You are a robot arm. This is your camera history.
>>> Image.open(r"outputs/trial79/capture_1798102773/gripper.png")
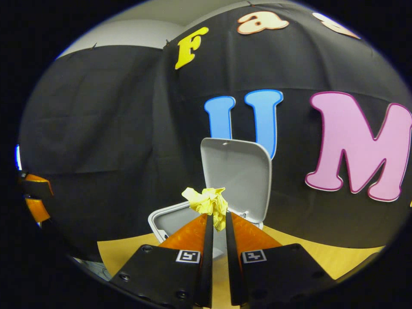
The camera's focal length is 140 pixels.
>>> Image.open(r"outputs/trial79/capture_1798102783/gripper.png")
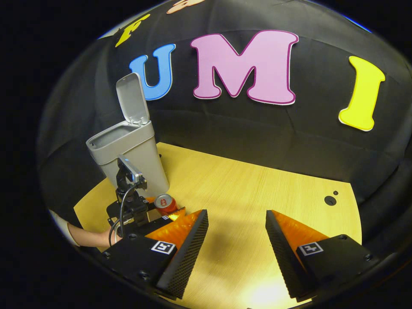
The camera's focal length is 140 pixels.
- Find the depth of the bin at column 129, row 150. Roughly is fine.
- 34 cm.
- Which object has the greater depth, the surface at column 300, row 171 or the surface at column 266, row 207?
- The surface at column 300, row 171.
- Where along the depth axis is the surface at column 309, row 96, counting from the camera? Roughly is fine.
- 29 cm.
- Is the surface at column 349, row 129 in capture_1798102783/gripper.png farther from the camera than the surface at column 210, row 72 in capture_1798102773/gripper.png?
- No.
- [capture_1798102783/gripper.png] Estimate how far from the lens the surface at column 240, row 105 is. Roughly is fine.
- 44 cm.
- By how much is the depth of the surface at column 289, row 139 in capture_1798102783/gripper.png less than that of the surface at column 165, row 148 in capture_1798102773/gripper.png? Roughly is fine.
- 40 cm.
